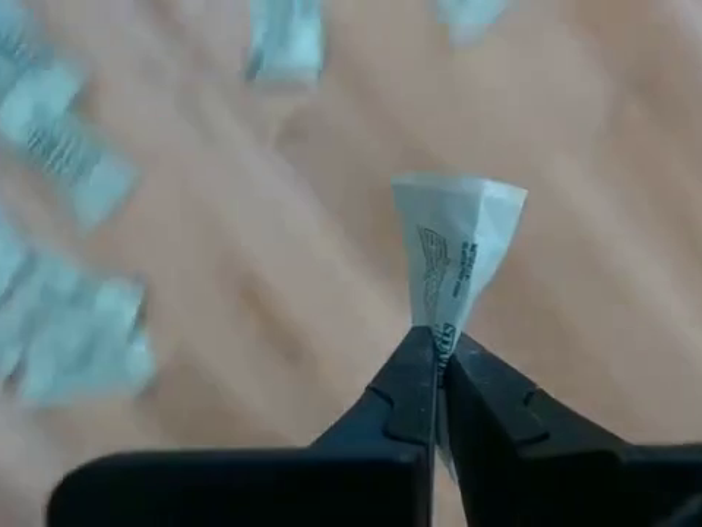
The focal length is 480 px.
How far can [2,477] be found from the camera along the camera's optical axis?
0.881ft

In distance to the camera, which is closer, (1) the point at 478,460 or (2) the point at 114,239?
(1) the point at 478,460

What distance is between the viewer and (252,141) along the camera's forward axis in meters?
0.215

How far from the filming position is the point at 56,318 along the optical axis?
245 millimetres

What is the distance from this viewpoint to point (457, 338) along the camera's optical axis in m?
0.096

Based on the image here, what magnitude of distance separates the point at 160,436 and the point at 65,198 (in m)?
0.124

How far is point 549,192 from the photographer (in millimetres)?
197

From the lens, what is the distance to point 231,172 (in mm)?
219

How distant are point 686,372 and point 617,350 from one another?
3.3 cm

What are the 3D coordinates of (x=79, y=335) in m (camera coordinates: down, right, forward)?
(0.035, -0.131, 0.245)

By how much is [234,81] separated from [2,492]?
0.811ft

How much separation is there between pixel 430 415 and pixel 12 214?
0.244 metres

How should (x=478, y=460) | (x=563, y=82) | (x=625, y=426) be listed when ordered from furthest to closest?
1. (x=625, y=426)
2. (x=563, y=82)
3. (x=478, y=460)

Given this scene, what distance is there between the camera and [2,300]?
0.247 m

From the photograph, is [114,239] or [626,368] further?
[114,239]

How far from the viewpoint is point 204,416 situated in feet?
0.799

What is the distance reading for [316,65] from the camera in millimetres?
204

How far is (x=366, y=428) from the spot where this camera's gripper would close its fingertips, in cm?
4.8

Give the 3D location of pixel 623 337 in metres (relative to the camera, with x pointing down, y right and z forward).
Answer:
(0.033, 0.123, 0.202)

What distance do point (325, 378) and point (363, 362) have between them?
20 mm

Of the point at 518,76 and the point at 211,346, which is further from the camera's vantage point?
the point at 211,346

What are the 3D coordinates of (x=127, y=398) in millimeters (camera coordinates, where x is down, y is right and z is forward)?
(67, -110, 248)

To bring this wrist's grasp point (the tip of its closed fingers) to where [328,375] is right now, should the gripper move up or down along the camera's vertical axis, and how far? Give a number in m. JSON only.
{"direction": "down", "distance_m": 0.035}

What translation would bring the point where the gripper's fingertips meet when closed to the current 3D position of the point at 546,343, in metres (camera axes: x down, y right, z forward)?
(0.018, 0.067, 0.101)

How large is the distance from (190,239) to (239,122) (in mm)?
58

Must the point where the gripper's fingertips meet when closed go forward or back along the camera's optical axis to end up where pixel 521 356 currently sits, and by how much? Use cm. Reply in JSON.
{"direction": "forward", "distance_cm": 10.4}

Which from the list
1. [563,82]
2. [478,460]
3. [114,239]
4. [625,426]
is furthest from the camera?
[114,239]
